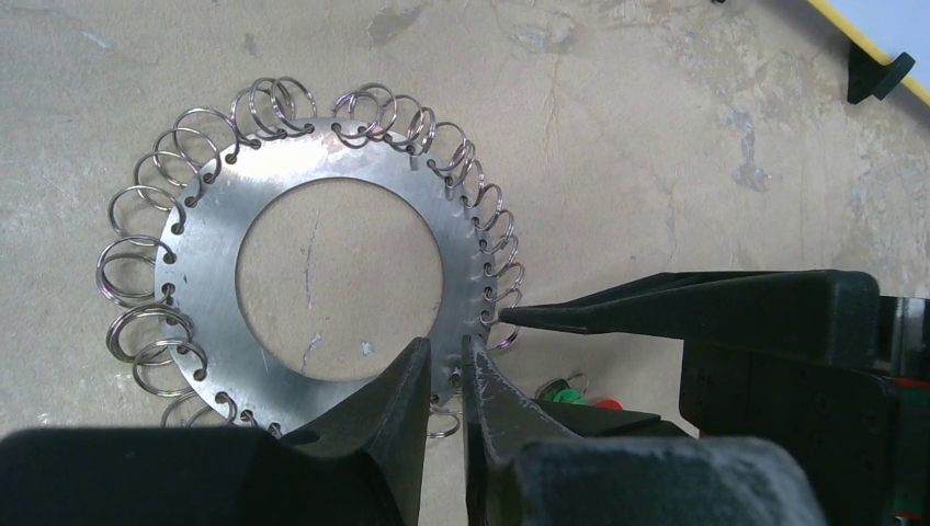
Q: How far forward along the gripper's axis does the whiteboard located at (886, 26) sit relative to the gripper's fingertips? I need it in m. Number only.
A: 0.263
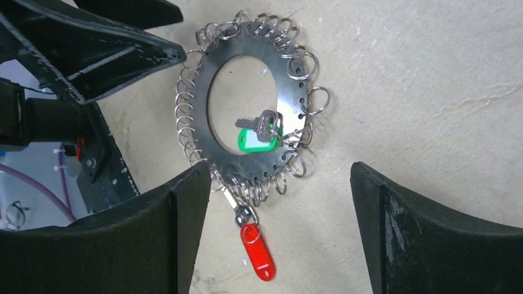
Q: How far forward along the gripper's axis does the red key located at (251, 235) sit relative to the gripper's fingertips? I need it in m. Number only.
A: 0.007
